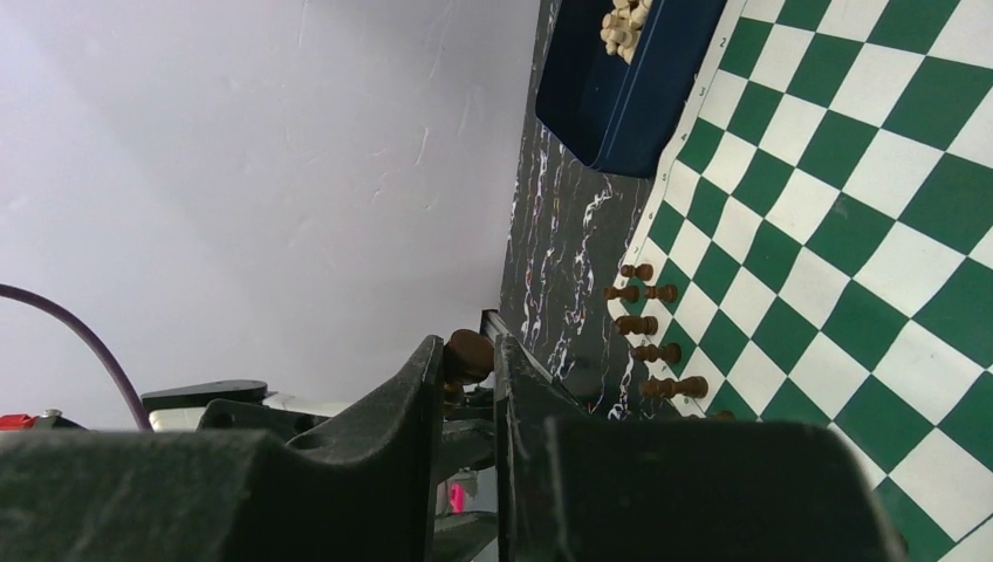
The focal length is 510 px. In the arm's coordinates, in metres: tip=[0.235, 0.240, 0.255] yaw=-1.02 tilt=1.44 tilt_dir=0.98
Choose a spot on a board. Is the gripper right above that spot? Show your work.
Board: pixel (812, 228)
Spot straight below the gripper: (470, 346)
Error right in the picture ≈ -0.068 m, ignoring height (the point only appears right of the landing spot because of the viewpoint)
Error up in the picture ≈ 0.089 m
Picture right, in the arm's axes = (cos(yaw), sin(yaw)) = (cos(-1.02), sin(-1.02)) = (0.523, -0.852)
Picture up, in the arm's axes = (-sin(yaw), cos(yaw)) = (0.852, 0.523)
Move = error right × picture right + error up × picture up = -0.068 × (0.523, -0.852) + 0.089 × (0.852, 0.523) = (0.040, 0.104) m
Goal = tip + move = (0.235, 0.240) + (0.040, 0.104) = (0.275, 0.344) m
Distance to move = √(0.040² + 0.104²) = 0.111 m
Lined up (within 0.02 m)? 0.111 ≥ 0.02, so no
